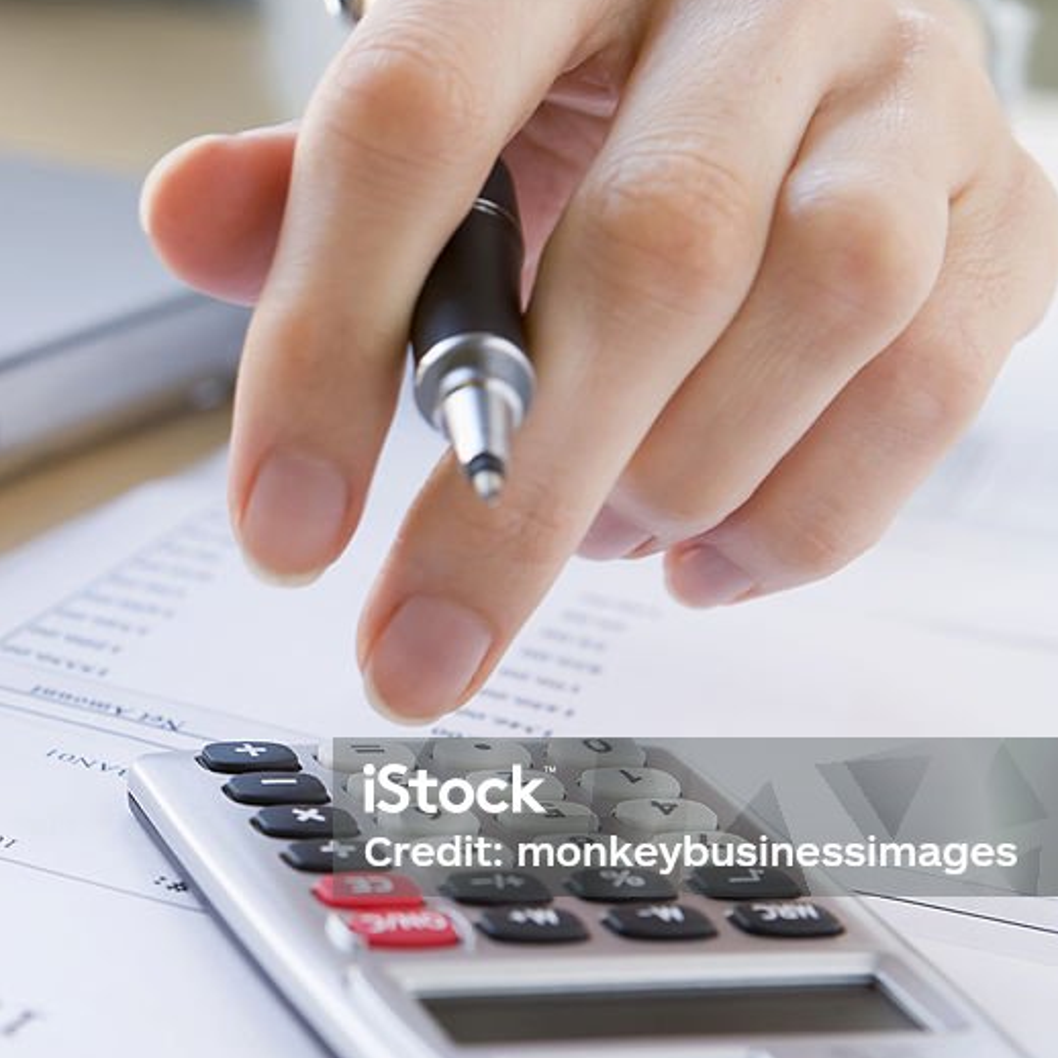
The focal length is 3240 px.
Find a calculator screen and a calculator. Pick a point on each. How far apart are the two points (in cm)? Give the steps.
Calculator screen: at (670, 1014), depth ≈ 38.9 cm
Calculator: at (597, 973), depth ≈ 39.4 cm
Offset in the image plane ≈ 0.9 cm
Depth offset = 39.4 - 38.9 = 0.5 cm
Total distance = √(offset in the image plane² + depth offset²) = √(0.9² + 0.5²) = 1.0 cm
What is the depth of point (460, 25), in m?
0.424
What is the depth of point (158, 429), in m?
0.639
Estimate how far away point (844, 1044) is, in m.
0.382
